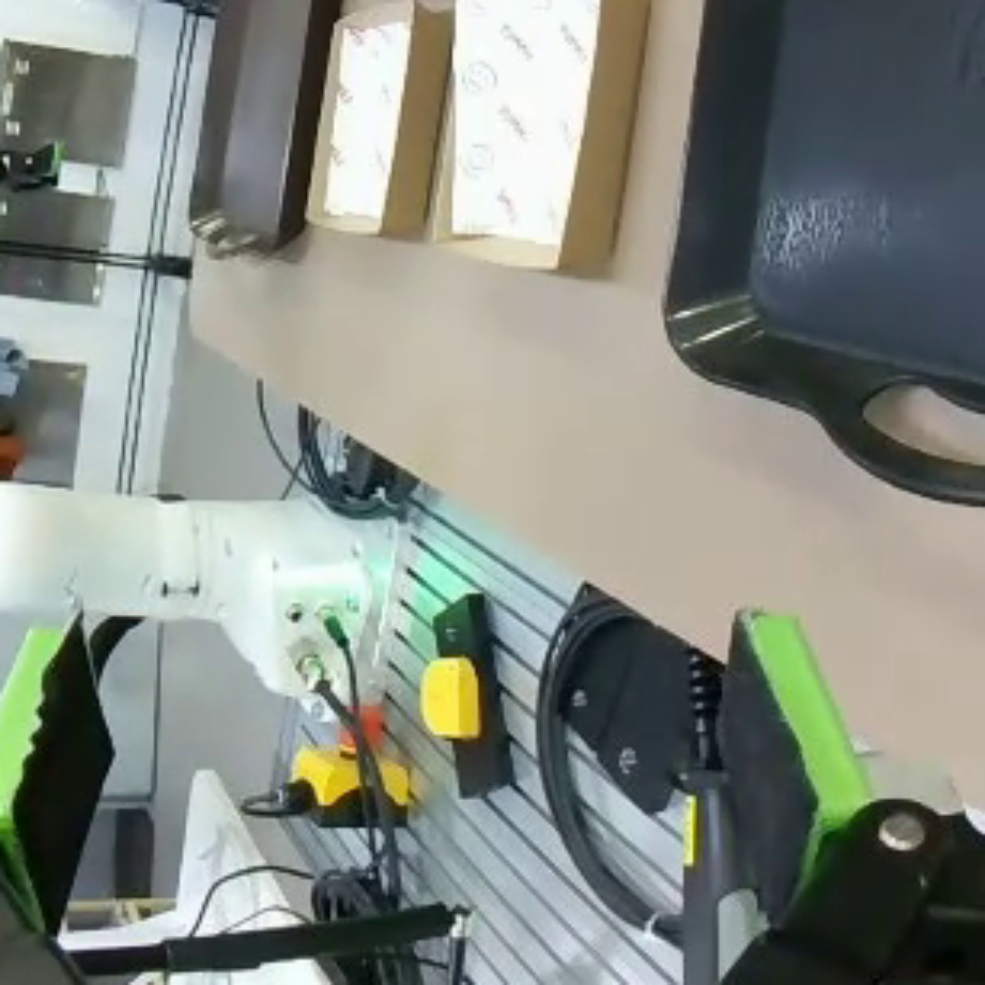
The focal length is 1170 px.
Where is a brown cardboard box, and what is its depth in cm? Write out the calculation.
Position in the image: (370, 158)
Edges: (365, 231), (397, 6)
Apparent span = sqrt((397 - 365)^2 + (231 - 6)^2) = 227 px
Physical span: about 14.5 cm
Distance = focal length * physical span / apparent span = 1170 * 14.5 / 227 = 74.7 cm
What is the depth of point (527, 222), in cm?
55.4
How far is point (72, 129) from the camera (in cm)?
394.0
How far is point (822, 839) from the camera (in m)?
0.096
